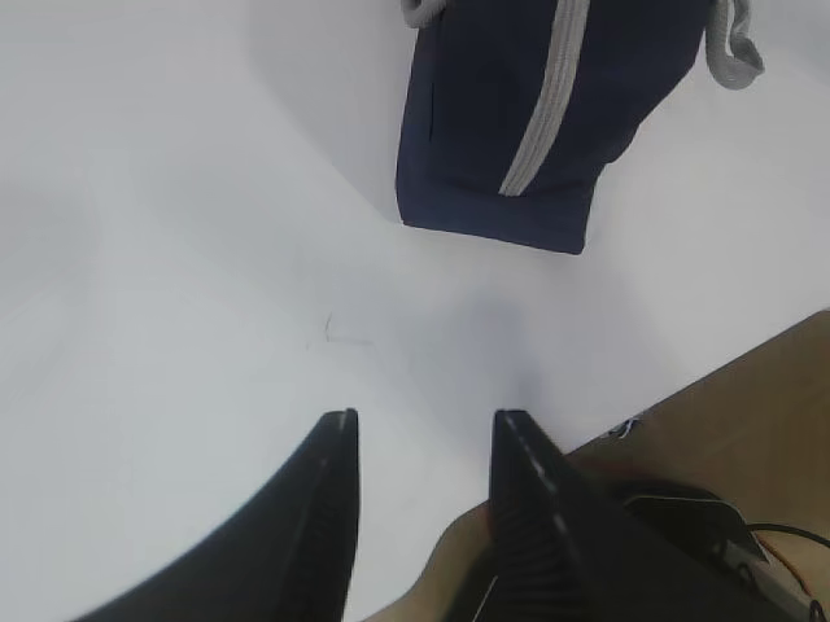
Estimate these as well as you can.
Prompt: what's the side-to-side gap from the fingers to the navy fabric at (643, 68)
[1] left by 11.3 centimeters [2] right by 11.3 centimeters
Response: [2] right by 11.3 centimeters

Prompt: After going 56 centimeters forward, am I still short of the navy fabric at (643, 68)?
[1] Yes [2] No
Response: [2] No

